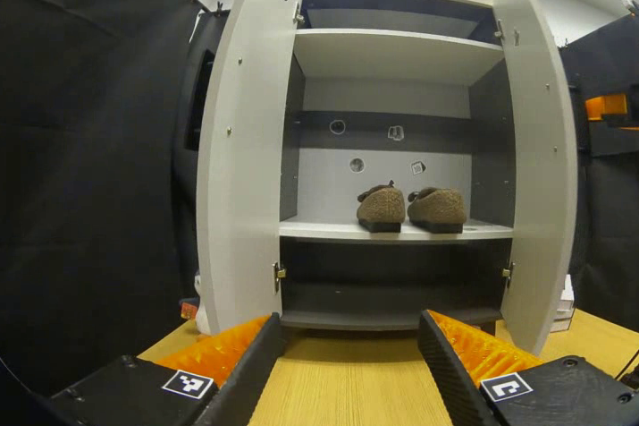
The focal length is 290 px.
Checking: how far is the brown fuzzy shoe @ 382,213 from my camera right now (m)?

0.474 m.

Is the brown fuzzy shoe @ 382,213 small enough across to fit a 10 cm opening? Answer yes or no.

Yes.

